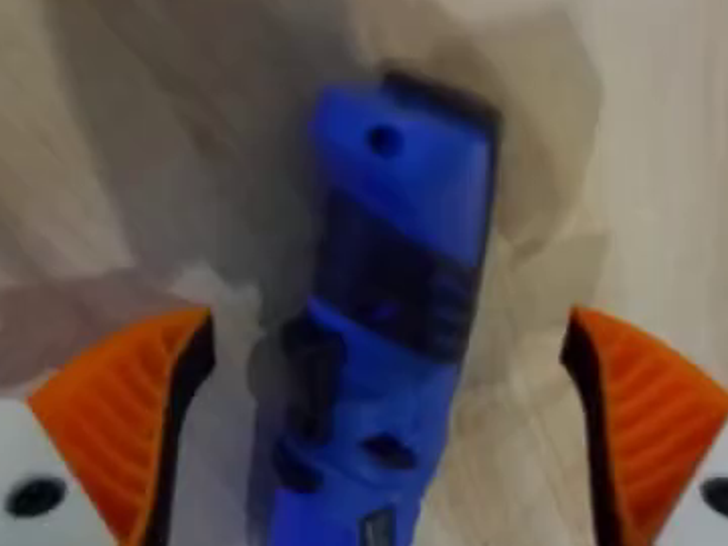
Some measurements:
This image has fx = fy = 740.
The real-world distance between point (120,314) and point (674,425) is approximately 132 mm.
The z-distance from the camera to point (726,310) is 282 mm.
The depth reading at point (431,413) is 202 mm.
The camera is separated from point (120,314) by 188 mm.
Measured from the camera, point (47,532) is 115 mm away.
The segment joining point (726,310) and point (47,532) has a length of 254 mm.
